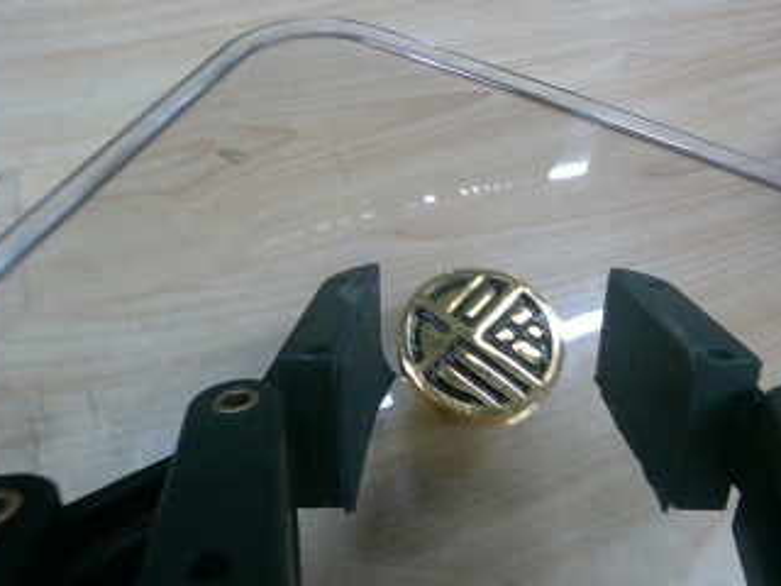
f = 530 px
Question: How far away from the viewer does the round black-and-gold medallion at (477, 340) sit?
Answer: ~103 mm

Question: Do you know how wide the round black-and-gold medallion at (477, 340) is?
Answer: ~31 mm

